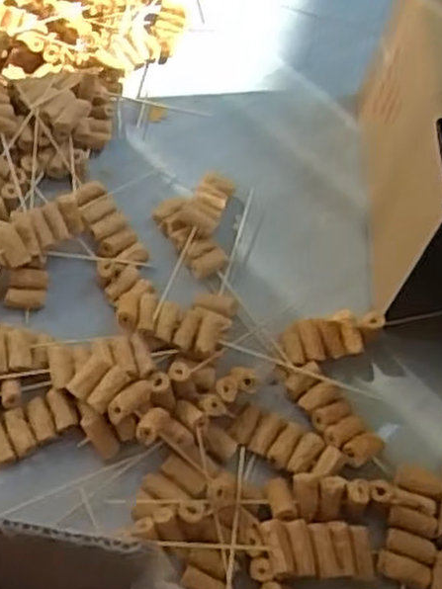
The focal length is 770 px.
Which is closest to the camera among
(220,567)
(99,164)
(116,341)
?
(220,567)

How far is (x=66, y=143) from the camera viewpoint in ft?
2.54

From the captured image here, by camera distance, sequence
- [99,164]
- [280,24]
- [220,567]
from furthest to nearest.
1. [280,24]
2. [99,164]
3. [220,567]

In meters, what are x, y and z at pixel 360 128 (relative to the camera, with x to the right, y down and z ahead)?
(0.160, -0.191, 0.893)

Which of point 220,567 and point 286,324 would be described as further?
point 286,324

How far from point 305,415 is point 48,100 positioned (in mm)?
397

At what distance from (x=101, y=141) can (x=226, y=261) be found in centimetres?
19.4

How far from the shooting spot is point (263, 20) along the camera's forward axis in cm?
97.4

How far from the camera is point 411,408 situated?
736 millimetres

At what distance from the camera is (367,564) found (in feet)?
2.08

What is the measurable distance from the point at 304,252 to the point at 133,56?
0.30 m

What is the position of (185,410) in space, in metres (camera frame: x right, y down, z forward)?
(-0.031, 0.094, 0.660)

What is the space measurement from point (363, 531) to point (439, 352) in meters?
0.20

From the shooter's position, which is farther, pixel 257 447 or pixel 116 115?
pixel 116 115

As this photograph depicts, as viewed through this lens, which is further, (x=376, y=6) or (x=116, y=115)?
(x=376, y=6)

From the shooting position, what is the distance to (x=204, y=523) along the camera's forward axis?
622mm

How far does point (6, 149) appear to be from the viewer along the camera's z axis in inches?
29.44

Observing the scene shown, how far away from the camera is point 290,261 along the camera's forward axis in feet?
2.61

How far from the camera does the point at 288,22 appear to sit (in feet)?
3.22

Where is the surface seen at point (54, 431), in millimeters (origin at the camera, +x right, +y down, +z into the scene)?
(-137, 111, 647)

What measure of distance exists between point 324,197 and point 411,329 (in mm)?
174

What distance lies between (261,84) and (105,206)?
29.7 centimetres

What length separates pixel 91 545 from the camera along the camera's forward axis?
0.31 meters
